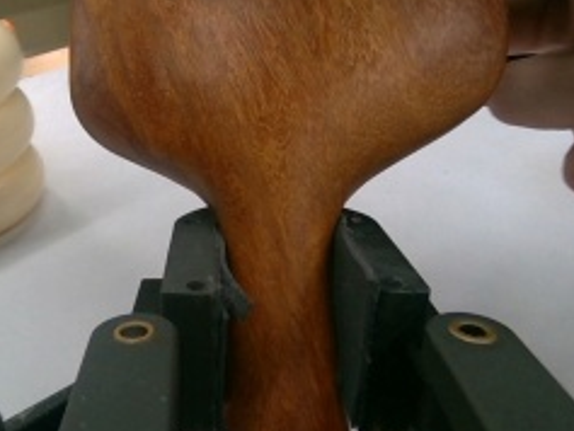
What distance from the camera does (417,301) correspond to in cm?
7.5

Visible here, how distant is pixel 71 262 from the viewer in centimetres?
25.5

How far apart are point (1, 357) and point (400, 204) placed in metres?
0.23

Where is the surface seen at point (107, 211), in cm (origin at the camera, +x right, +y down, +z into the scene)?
(-10.4, -0.2, 29.5)

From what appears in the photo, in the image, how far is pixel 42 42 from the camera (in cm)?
157.9

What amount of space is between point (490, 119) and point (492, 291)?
0.695ft

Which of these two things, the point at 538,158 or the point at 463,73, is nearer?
the point at 463,73

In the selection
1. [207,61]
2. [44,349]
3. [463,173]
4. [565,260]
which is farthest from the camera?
[463,173]

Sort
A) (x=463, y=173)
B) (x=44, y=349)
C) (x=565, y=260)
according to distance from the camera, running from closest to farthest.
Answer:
1. (x=44, y=349)
2. (x=565, y=260)
3. (x=463, y=173)

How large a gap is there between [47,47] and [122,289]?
5.295ft

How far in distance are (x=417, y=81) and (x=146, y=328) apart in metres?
0.06

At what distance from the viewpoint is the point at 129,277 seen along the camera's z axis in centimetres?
25.1

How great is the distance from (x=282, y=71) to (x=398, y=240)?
21.9 cm

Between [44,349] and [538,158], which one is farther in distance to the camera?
[538,158]

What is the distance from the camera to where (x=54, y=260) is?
25.5 centimetres

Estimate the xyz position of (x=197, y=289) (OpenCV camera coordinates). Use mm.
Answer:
(-13, 11, 74)

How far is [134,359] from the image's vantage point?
6.3 centimetres

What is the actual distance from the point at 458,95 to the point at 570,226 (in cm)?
25.5

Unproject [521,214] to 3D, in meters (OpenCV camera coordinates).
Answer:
(0.135, 0.000, 0.327)

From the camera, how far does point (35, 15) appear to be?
1528 mm

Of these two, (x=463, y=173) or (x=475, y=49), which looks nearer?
(x=475, y=49)

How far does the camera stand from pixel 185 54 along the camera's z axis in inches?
3.37

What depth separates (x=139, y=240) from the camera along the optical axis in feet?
0.91
